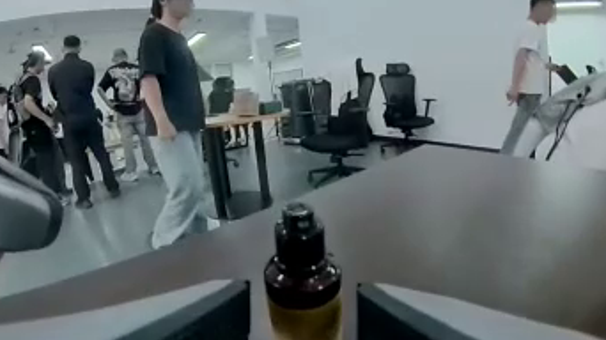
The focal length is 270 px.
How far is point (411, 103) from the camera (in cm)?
327.3
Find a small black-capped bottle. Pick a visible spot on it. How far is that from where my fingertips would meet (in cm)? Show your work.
Where the fingertips would meet: pixel (286, 281), depth ~ 10.7 cm
Small black-capped bottle: pixel (302, 277), depth ~ 9.6 cm
Ahead = object depth - fingertip depth = 9.6 - 10.7 = -1.1 cm
Right of the fingertips ~ 0.7 cm
Down from the fingertips ~ -0.7 cm
Distance = sqrt(ahead**2 + right**2 + down**2) = sqrt((-1.1)**2 + 0.7**2 + (-0.7)**2) = 1.5 cm
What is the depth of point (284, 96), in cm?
423.0
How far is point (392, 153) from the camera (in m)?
3.221
